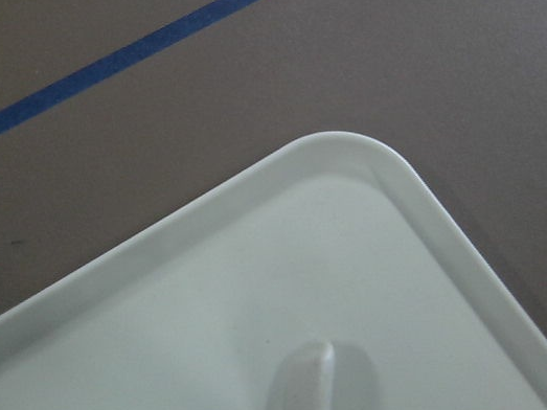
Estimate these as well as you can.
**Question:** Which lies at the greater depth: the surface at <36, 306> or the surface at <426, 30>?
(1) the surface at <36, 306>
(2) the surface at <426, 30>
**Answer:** 2

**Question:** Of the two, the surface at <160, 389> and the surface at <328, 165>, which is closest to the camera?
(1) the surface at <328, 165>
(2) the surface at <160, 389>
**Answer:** 2

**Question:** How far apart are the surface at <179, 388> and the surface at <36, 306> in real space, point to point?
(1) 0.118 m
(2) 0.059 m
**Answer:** 2

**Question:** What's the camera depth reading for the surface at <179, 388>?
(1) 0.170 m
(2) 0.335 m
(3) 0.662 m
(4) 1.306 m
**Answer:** 1

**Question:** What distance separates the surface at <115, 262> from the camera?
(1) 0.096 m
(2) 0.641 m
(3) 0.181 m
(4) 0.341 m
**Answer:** 3

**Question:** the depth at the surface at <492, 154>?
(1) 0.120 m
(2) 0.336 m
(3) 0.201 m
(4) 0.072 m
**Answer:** 3

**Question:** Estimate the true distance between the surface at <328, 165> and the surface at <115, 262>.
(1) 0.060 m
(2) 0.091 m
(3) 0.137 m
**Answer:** 2

